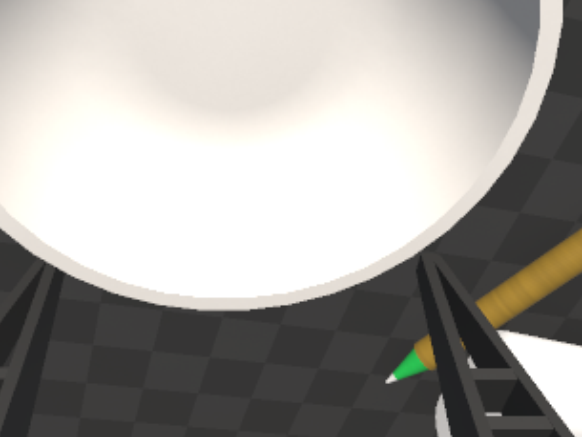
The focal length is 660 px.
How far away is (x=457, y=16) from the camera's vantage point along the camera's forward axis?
0.099 meters

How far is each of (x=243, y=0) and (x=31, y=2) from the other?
1.26 inches

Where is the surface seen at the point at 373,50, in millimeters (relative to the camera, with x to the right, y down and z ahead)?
(14, -28, 110)

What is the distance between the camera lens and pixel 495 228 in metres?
0.145

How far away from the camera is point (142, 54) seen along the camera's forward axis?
105mm

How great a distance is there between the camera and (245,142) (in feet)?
0.387

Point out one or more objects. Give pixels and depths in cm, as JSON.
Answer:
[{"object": "bowl", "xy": [229, 39], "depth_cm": 10.6}]

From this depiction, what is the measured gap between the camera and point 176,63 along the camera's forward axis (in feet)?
0.351

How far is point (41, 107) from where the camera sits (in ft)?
0.331

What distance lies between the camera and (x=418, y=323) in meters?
0.161

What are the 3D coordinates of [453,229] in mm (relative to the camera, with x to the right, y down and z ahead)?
(35, 2, 144)

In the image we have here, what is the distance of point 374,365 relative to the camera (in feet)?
0.554
